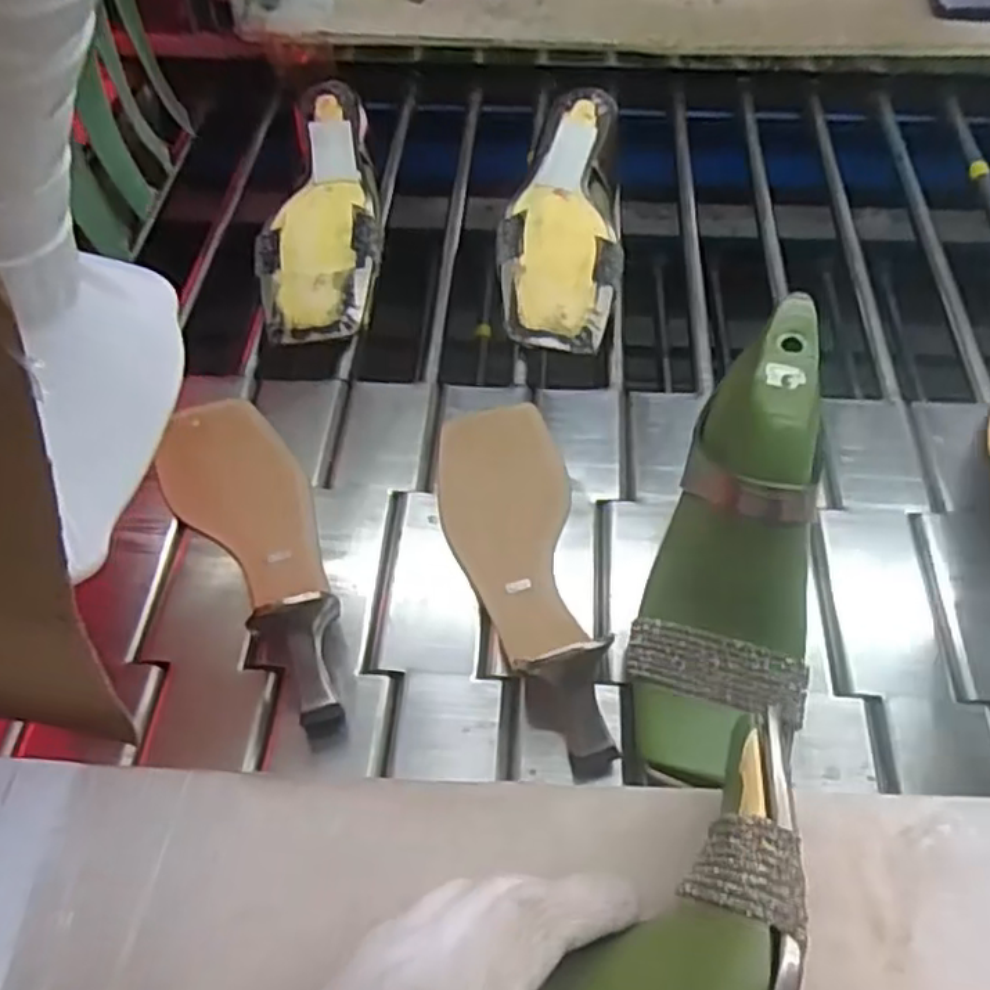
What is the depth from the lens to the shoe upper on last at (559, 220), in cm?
65.2
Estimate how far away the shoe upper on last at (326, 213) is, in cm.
65.6
